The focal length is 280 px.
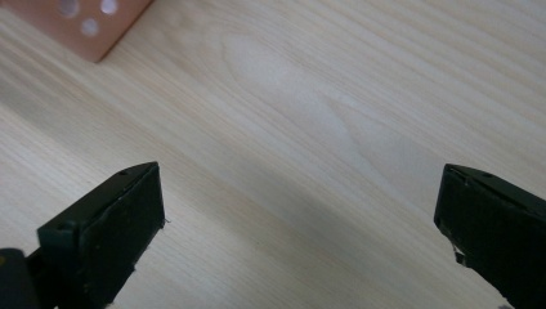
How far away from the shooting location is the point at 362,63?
15.8cm

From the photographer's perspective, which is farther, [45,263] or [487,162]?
[487,162]

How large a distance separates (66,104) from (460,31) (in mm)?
229

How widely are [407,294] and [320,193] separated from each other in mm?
65

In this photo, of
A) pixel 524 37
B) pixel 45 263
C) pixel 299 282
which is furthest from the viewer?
pixel 524 37

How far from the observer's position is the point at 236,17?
16.4cm

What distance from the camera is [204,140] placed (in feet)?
0.497

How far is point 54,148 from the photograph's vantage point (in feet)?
0.497

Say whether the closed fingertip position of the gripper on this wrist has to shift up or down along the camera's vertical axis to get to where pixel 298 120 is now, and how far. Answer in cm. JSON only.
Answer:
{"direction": "up", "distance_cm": 2.5}

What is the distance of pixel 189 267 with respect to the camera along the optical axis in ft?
0.462

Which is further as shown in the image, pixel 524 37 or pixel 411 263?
pixel 524 37

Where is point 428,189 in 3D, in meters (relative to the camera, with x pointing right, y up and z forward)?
(0.082, -0.019, 0.146)

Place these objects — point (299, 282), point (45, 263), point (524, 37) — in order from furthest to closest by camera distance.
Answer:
1. point (524, 37)
2. point (299, 282)
3. point (45, 263)

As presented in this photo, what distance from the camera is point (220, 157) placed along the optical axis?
0.492 ft

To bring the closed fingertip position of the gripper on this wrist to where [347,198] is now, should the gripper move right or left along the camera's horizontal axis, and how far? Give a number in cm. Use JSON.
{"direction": "right", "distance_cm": 3.0}

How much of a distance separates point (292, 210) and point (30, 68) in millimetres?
169

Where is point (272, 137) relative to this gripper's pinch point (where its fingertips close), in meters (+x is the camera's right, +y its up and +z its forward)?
(-0.009, 0.016, 0.039)

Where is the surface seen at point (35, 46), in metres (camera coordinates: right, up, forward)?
(-0.138, 0.062, 0.161)

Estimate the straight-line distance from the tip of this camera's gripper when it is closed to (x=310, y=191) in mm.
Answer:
38

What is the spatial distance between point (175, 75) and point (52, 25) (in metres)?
0.057

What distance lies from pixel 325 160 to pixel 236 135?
49 mm

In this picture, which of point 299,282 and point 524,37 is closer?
point 299,282

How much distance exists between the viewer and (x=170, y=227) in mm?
144

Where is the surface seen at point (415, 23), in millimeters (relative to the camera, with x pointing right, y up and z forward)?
(84, 77, 163)

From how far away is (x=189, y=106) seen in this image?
0.508ft

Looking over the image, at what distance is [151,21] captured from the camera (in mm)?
163

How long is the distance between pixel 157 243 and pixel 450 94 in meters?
0.177
